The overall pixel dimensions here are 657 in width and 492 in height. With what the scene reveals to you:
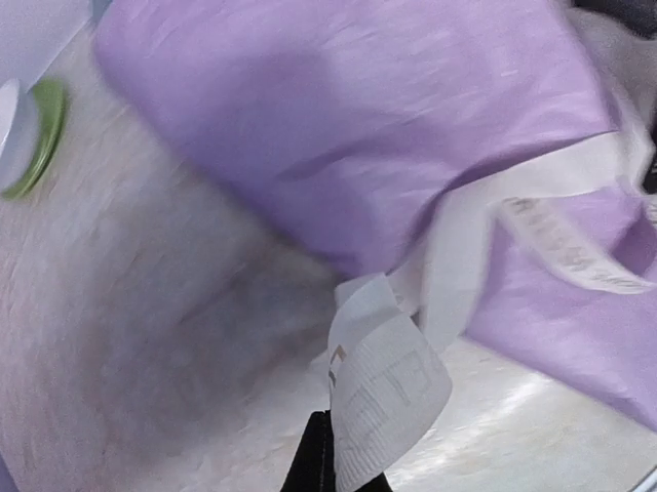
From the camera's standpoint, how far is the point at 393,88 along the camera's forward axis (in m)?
0.15

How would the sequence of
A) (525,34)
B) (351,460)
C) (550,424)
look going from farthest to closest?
1. (550,424)
2. (525,34)
3. (351,460)

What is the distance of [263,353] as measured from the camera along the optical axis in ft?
0.72

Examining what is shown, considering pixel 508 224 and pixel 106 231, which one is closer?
pixel 508 224

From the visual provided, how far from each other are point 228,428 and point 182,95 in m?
0.21

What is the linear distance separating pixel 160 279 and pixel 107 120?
17.0 cm

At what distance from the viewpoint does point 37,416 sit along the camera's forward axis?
268 mm

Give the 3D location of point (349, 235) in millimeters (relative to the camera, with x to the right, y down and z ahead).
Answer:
(10, -6, 183)

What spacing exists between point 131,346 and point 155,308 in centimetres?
4.1

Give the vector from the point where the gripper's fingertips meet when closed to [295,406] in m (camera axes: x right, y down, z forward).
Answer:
(-0.022, 0.048, 0.116)

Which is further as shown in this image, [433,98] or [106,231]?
[106,231]

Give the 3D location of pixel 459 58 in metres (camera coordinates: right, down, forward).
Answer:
(0.061, -0.088, 0.147)

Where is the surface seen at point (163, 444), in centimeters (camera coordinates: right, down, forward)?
(-12.6, 15.0, 22.8)

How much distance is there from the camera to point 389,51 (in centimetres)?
14.4

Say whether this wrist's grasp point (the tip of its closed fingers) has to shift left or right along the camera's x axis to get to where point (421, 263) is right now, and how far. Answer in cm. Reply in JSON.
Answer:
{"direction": "right", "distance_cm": 4.5}

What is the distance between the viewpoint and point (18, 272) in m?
0.29

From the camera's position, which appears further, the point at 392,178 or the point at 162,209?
the point at 162,209

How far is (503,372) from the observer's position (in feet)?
0.60

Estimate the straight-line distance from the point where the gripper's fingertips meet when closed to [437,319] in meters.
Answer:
0.10

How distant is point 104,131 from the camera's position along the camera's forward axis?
0.28m

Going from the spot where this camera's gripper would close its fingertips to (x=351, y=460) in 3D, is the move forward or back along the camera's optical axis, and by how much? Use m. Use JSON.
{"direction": "back", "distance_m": 0.026}

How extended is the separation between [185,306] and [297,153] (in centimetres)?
13.8

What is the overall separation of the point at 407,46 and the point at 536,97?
0.07 m

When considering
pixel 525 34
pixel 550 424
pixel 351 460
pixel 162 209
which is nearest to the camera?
pixel 351 460

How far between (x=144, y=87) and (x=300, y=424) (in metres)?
0.21

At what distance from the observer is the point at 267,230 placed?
0.23 metres

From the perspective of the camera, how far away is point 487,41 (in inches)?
5.65
